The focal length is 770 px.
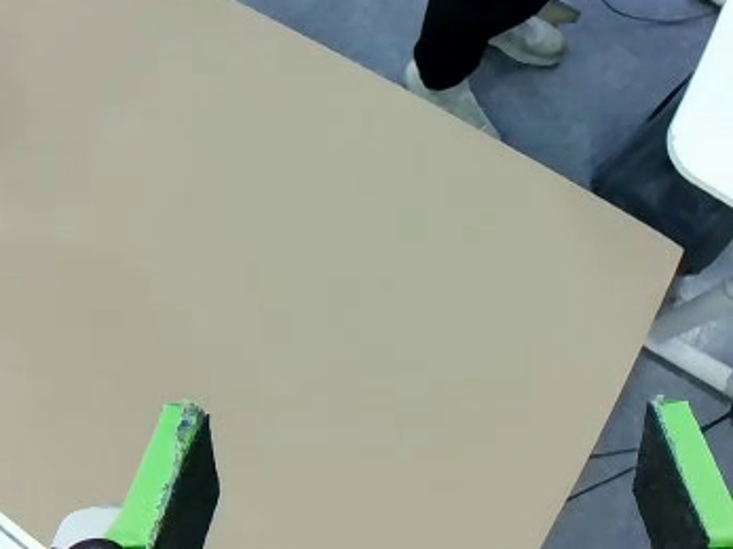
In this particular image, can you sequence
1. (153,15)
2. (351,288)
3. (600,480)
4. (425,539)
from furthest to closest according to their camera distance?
(600,480), (153,15), (351,288), (425,539)

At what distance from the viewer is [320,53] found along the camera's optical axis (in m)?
0.81

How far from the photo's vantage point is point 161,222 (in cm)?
75.6

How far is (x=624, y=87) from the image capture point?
5.919ft

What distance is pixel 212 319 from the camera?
734mm

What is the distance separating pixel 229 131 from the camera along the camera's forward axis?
0.78 metres

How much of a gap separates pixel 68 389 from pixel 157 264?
15.4 cm

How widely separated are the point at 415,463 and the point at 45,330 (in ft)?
1.27

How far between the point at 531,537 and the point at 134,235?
1.611 feet

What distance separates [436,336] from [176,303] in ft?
0.84

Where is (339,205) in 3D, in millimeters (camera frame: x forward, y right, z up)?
(765, -28, 69)

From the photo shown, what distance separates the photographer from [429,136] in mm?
787

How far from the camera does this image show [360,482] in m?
0.70

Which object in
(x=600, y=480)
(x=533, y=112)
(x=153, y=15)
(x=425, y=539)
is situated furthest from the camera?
(x=533, y=112)

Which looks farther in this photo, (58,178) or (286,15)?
(286,15)

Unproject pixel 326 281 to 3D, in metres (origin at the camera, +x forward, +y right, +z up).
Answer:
(0.746, -0.039, -0.007)

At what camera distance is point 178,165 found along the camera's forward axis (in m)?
0.77

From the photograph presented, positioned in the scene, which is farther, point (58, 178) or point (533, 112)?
point (533, 112)

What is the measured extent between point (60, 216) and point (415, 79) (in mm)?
1085

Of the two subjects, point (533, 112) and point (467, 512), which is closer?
point (467, 512)

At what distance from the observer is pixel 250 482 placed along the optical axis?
0.70m

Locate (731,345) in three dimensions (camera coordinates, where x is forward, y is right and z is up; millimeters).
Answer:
(1624, 842, -174)

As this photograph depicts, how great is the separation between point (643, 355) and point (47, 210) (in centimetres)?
132.8
